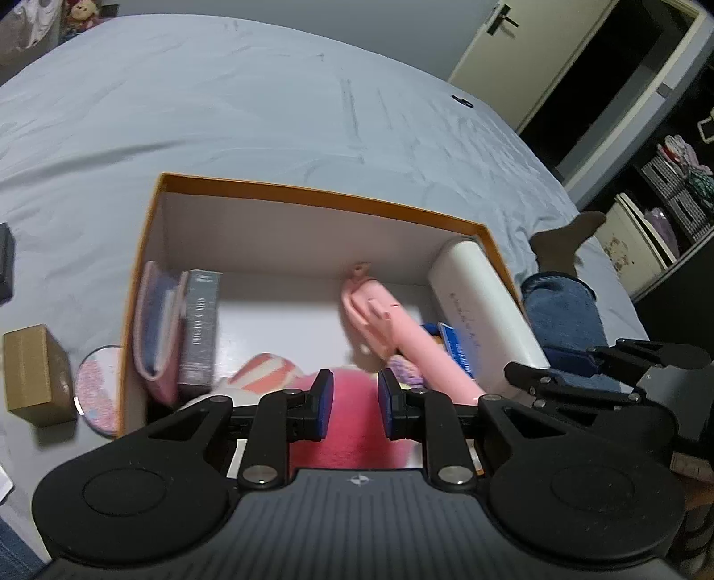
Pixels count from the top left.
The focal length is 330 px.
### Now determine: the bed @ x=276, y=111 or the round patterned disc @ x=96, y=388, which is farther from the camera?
It's the bed.

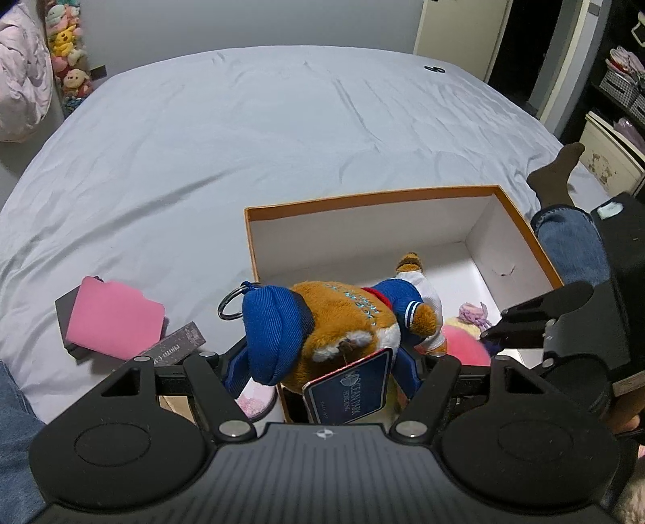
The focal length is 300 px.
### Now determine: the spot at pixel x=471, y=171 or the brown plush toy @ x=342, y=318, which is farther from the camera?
It's the spot at pixel x=471, y=171.

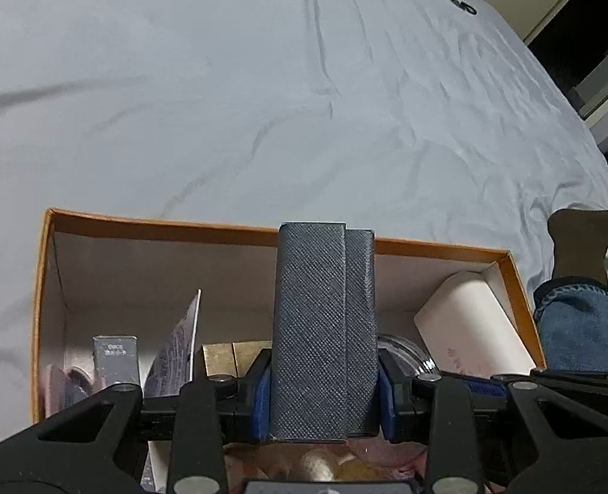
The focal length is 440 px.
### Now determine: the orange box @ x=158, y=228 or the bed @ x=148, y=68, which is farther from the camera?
It's the bed.

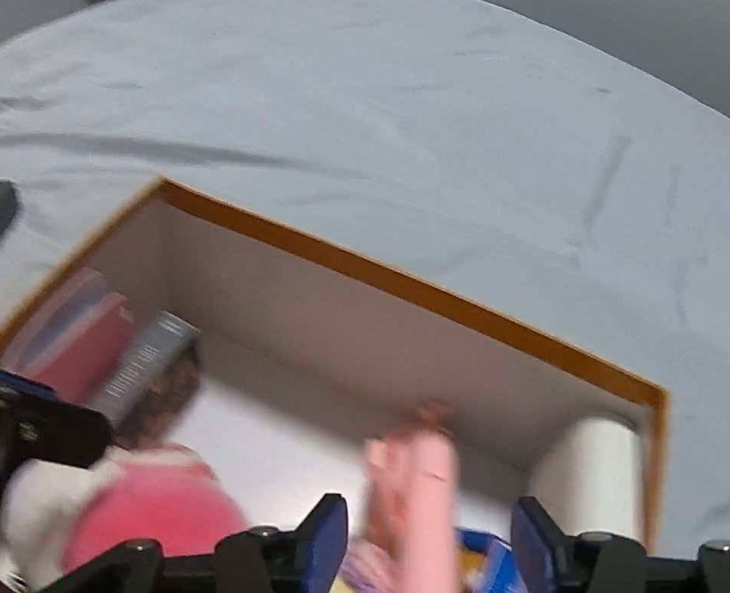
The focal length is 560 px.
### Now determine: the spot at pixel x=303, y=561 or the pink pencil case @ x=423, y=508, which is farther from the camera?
It's the pink pencil case @ x=423, y=508.

